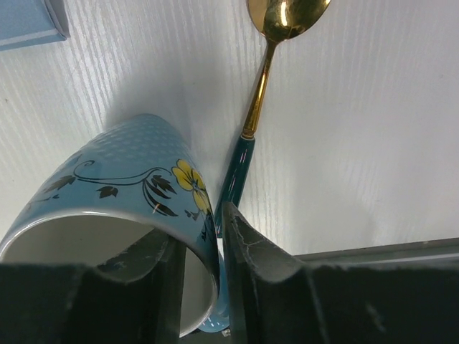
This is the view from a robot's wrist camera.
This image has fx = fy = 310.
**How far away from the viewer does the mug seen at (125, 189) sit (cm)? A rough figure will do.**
11 cm, roughly.

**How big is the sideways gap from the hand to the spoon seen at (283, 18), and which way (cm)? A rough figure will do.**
From here, 4 cm right.

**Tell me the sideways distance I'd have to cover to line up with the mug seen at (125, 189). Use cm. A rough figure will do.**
Roughly 3 cm left.

